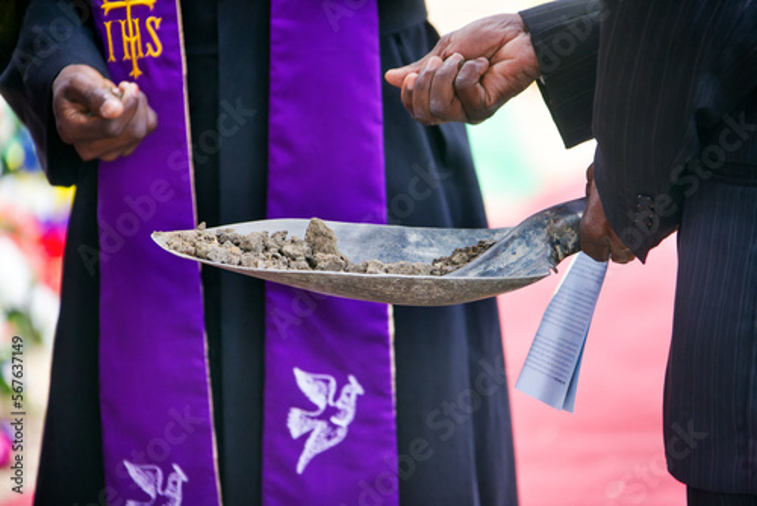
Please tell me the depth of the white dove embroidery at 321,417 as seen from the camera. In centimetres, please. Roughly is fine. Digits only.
127
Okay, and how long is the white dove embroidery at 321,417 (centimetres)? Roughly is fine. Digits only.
11
